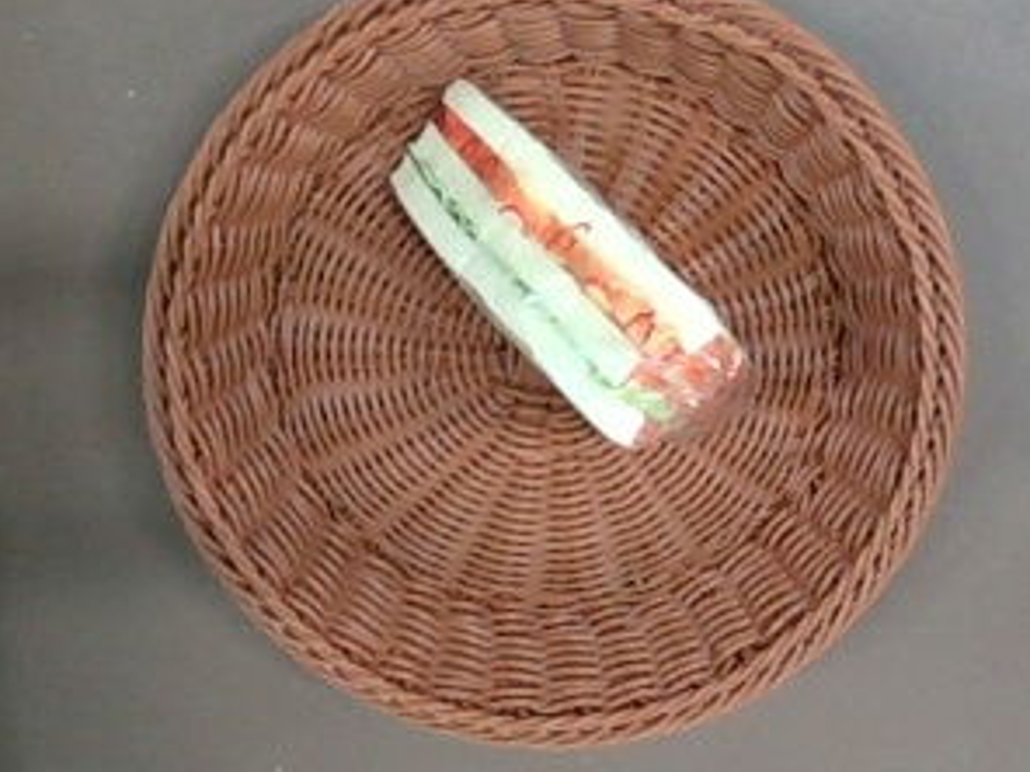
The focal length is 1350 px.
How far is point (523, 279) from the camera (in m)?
0.434
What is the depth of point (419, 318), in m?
0.516
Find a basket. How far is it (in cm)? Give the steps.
Position in the image: (269, 554)
Opposite edges: (144, 347), (965, 347)
Size in the image = 965 - 144 = 821 px
Real size ≈ 29.3 cm
Distance from the camera = focal length * real size / size in the image = 1350 * 29.3 / 821 = 48.2 cm
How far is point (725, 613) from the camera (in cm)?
52.9
